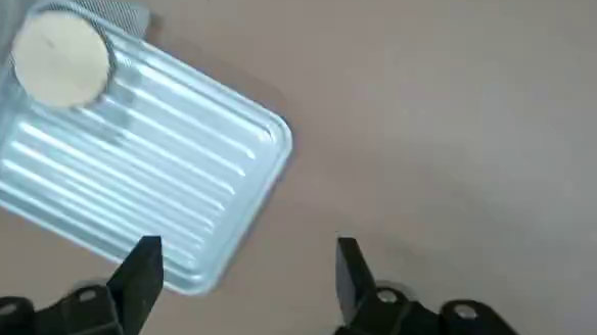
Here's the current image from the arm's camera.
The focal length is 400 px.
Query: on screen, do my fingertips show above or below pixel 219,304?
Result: above
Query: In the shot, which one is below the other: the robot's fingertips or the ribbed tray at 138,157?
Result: the robot's fingertips
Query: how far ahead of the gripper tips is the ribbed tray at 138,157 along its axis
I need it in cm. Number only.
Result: 21.5
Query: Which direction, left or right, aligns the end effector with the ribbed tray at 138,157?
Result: left
